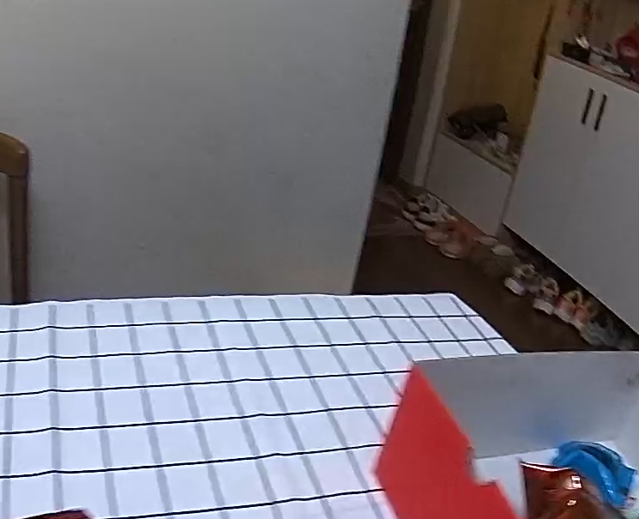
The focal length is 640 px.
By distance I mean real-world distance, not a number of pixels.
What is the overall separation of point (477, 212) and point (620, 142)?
34.54 inches

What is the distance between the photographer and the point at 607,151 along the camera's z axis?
2.165 meters

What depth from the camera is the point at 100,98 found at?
1.116 m

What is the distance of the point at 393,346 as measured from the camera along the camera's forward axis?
0.634m

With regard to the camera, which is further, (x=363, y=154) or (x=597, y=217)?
(x=597, y=217)

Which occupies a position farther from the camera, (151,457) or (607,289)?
(607,289)

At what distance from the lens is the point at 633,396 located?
538 mm

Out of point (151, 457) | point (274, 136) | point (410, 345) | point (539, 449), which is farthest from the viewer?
point (274, 136)

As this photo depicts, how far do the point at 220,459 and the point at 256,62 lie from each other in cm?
93.0

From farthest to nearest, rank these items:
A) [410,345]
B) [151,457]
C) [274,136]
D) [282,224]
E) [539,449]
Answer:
[282,224] → [274,136] → [410,345] → [539,449] → [151,457]

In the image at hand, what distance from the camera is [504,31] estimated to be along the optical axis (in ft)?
9.699

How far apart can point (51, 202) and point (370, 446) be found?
90.5 centimetres

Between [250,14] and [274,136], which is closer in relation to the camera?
[250,14]

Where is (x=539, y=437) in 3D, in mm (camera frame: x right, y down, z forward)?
(193, 145, 517)

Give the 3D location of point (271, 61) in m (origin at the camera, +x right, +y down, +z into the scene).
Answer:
(-0.083, -0.392, 1.223)

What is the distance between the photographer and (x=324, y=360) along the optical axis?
1.938 ft

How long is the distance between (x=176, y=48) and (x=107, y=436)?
0.875 meters

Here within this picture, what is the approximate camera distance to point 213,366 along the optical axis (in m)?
0.547

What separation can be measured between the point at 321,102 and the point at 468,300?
131.3 cm

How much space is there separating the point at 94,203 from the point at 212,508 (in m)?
0.919

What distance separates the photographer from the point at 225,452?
18.01 inches

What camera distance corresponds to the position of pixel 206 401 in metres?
0.504

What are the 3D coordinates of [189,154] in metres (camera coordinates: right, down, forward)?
(-0.250, -0.211, 1.242)
